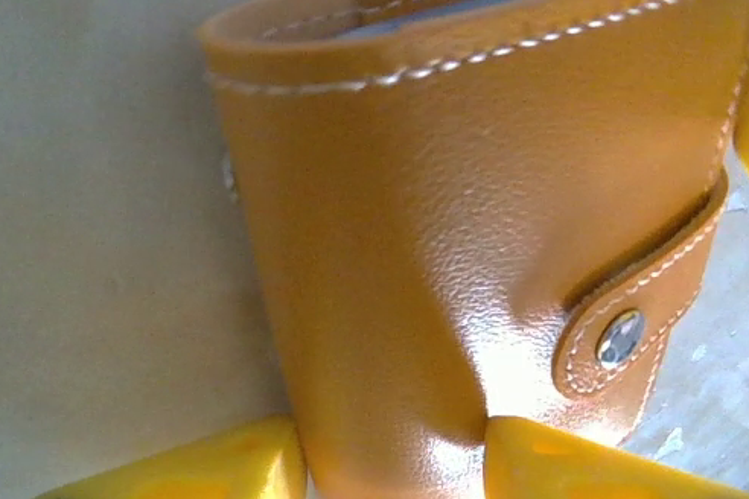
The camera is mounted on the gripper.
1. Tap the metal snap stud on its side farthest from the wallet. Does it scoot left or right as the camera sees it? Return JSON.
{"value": "left"}
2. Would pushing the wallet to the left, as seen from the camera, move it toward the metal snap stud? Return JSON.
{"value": "no"}
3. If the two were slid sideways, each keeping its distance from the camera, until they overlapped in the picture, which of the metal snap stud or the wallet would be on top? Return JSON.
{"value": "the wallet"}
